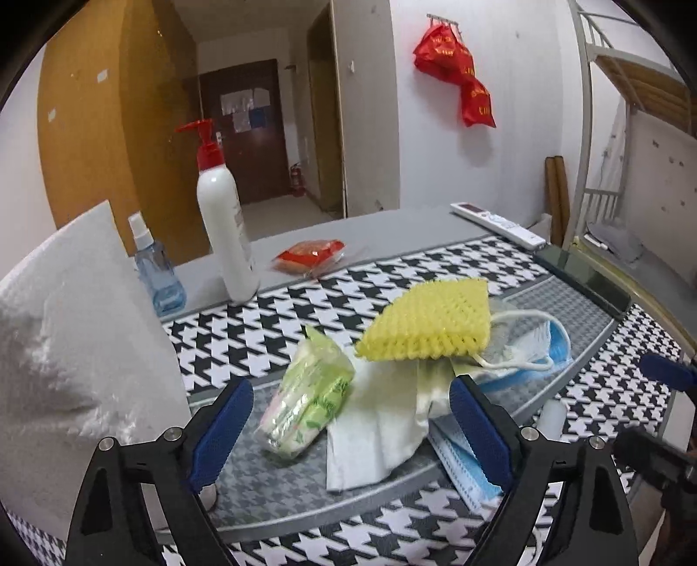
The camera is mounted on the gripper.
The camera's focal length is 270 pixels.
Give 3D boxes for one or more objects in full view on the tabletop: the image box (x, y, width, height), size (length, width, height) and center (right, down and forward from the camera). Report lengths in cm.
- green tissue packet: [255, 326, 100, 132], [7.6, 3.5, 4.2], [-2.4, 7.5, 15.3] cm

